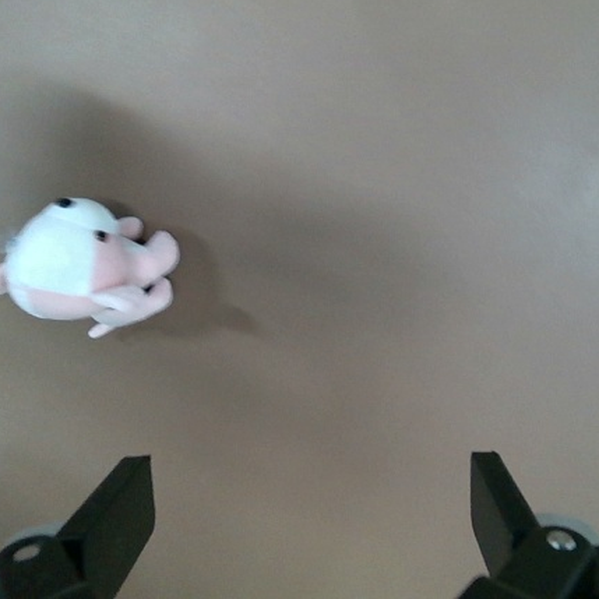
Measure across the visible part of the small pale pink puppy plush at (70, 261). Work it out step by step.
True size ≈ 17.2 cm
Opposite edges: (12, 241), (172, 297)
Size in the image = √((172 − 12)² + (297 − 241)²) = 170 px
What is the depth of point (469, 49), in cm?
52.0
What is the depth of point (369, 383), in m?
0.585
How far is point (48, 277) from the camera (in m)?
0.473
